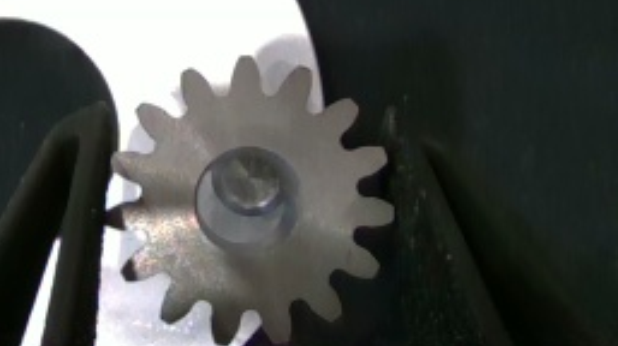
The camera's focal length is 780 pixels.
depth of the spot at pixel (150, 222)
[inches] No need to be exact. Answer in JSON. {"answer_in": 4}
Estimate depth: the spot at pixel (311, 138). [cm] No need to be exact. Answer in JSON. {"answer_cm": 12}
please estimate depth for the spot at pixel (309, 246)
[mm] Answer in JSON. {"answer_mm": 118}
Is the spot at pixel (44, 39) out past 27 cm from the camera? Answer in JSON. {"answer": false}
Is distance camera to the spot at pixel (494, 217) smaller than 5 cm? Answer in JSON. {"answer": false}
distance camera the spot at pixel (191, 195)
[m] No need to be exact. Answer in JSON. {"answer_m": 0.12}
